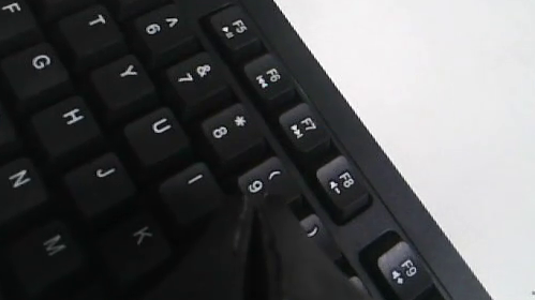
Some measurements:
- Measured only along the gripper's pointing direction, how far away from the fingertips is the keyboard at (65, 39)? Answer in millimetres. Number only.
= 49
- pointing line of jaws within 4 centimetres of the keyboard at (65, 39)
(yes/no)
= no
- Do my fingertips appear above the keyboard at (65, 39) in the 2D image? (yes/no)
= no
